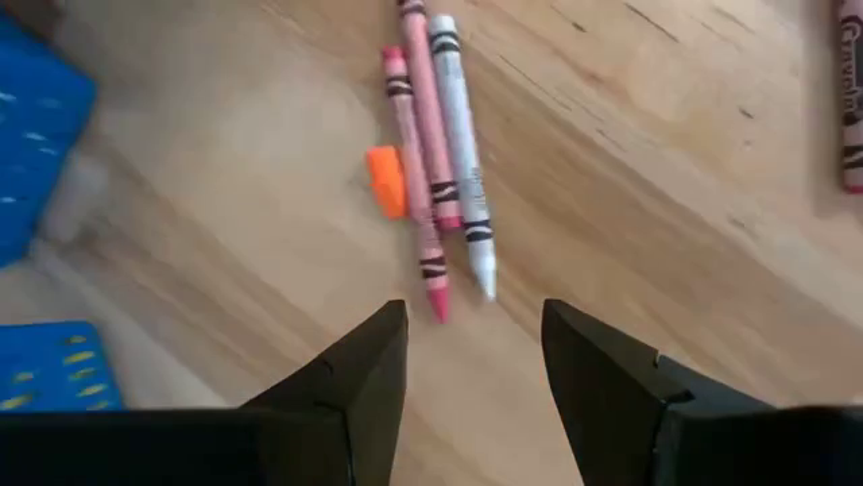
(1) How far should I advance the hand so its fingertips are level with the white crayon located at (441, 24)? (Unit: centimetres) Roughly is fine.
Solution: 6
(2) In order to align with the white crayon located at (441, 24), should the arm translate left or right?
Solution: left
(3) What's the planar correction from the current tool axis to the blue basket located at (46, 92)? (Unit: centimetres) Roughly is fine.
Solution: 15 to the left, then 5 up
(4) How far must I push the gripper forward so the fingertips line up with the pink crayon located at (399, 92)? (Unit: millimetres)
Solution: 59
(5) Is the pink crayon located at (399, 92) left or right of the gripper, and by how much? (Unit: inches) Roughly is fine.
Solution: 1 to the left
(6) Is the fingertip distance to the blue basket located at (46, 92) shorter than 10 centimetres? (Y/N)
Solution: N
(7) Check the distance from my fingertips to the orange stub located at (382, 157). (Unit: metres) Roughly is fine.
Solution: 0.07
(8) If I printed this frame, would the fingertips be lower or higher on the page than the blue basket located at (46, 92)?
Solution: lower
